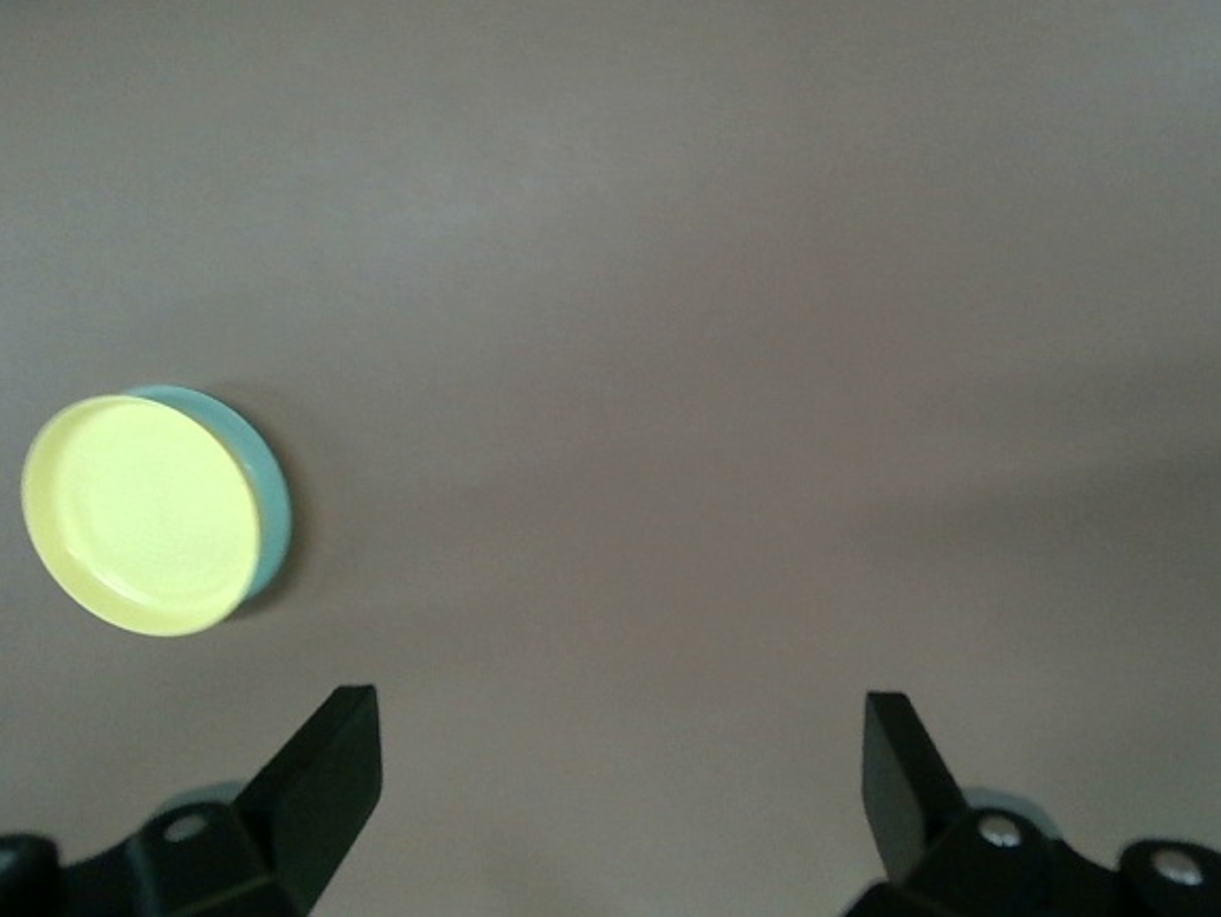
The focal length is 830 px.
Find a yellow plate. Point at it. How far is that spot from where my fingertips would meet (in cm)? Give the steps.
Where the fingertips would meet: at (631, 711), depth ≈ 16.4 cm
Yellow plate: at (139, 505), depth ≈ 62.3 cm
Forward = object depth - fingertip depth = 62.3 - 16.4 = 45.9 cm
Right of the fingertips ≈ -40.7 cm
Down from the fingertips ≈ 1.2 cm
Total distance = √(forward² + right² + down²) = √(45.9² + (-40.7)² + 1.2²) = 61.4 cm
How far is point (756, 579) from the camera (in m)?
0.595
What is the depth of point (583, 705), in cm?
63.4
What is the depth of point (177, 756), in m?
0.693
